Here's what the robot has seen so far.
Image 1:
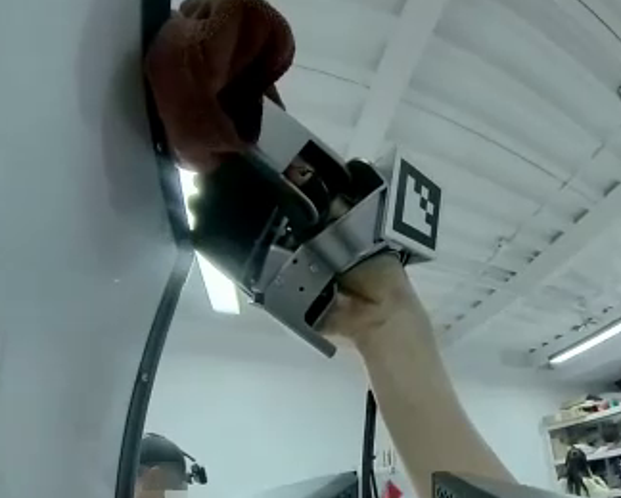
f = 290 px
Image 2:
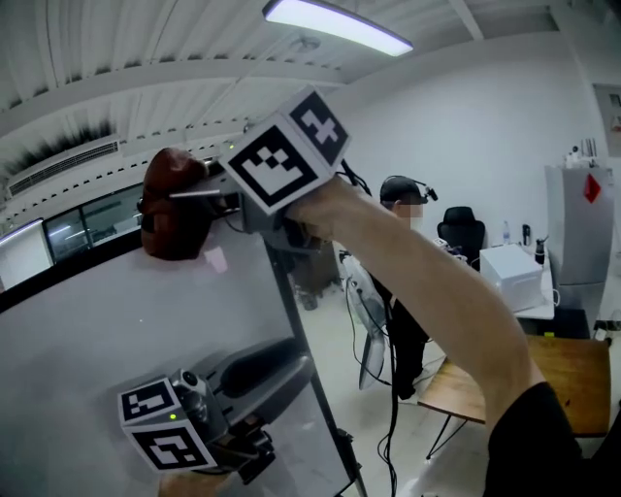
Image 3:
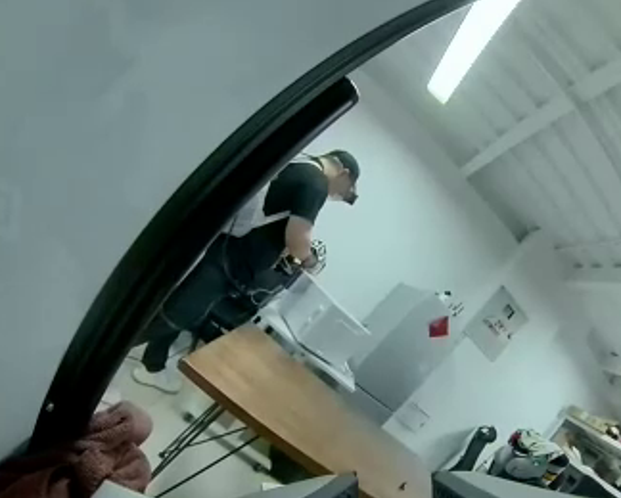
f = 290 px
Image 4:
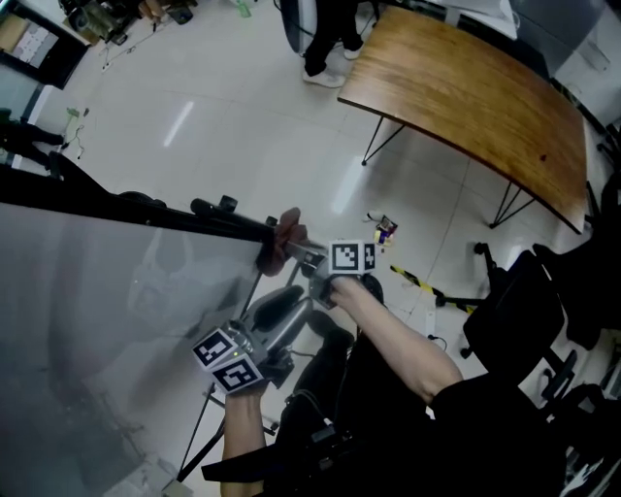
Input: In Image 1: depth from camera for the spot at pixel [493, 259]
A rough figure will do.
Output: Around 6 feet.
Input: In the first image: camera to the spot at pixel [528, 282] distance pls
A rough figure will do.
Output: Estimated at 6 feet.
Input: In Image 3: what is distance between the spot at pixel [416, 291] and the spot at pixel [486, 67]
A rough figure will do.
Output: About 5 feet, straight-line.
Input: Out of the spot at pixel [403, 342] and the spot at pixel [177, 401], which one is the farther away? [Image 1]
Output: The spot at pixel [177, 401] is further.
